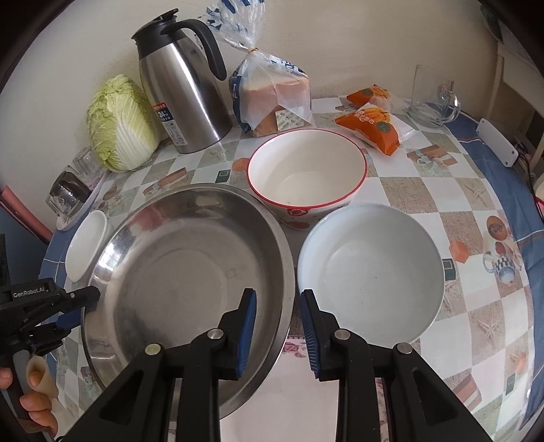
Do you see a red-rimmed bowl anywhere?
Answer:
Yes
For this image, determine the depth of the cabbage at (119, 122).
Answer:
25.5 centimeters
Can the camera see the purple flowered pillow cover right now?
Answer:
No
